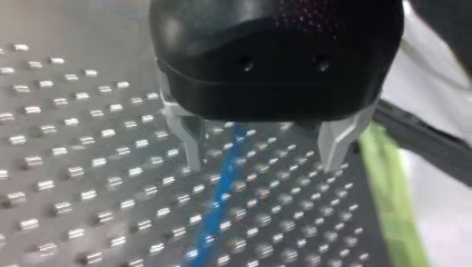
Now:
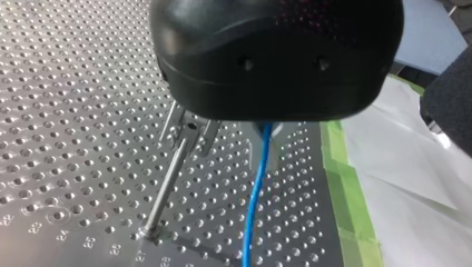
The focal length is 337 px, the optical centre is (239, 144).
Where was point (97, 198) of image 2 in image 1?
out of view
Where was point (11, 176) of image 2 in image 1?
out of view
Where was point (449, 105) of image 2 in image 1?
out of view
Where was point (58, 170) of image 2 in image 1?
out of view
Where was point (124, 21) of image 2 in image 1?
out of view
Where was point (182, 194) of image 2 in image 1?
out of view
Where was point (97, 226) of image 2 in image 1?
out of view
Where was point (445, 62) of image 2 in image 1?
out of view
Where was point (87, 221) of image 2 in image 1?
out of view
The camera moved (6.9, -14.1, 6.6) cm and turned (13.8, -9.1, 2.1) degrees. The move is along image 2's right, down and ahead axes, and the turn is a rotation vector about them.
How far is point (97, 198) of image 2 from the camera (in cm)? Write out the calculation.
In image 1: out of view, so can't triangulate
Depth ~ 28.9 cm
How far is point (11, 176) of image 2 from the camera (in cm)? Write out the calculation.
In image 1: out of view, so can't triangulate
Depth ~ 27.3 cm
